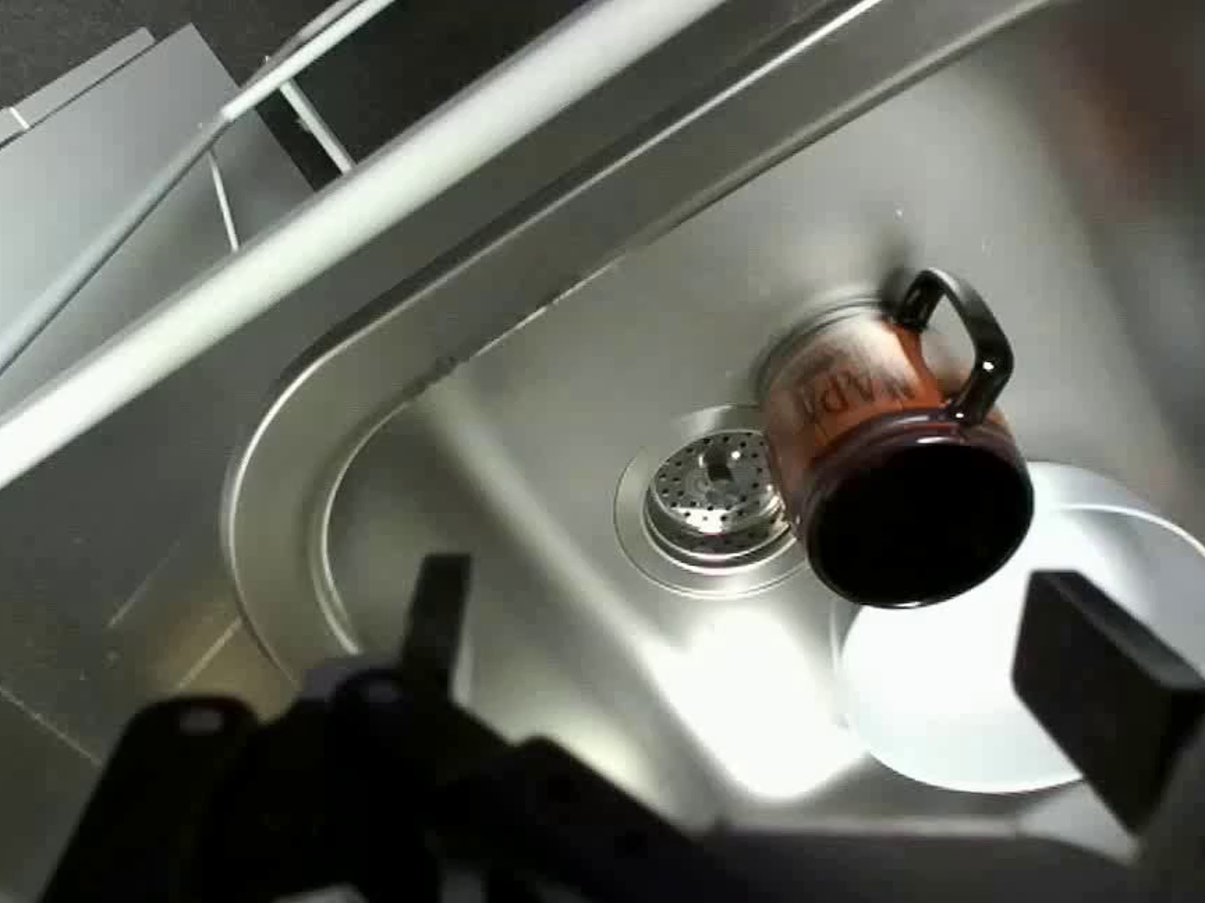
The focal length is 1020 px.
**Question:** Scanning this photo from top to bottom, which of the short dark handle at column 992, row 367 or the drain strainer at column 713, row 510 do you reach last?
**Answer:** The drain strainer

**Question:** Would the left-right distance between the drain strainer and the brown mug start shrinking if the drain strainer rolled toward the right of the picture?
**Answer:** Yes

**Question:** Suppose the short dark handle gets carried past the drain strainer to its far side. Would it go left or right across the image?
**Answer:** Left

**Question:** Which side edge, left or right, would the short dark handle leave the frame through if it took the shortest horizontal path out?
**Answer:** Right

